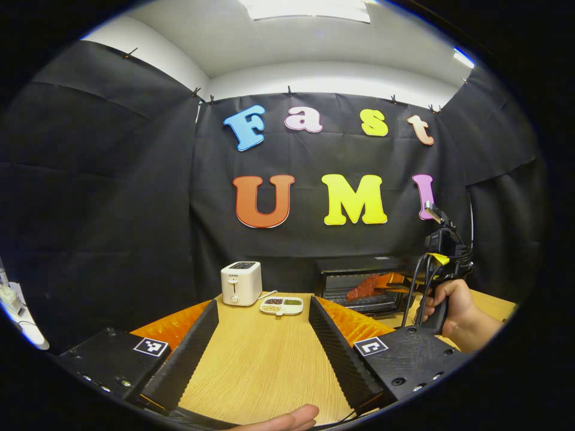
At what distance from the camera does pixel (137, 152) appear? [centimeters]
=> ~58.4 cm.
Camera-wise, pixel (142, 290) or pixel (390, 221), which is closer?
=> Pixel (142, 290).
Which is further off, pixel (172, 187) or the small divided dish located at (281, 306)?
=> Pixel (172, 187).
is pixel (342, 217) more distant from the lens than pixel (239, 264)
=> Yes.
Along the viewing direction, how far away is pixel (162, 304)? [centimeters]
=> ~64.1 cm.
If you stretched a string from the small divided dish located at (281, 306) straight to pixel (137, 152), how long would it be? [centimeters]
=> ~90.5 cm.
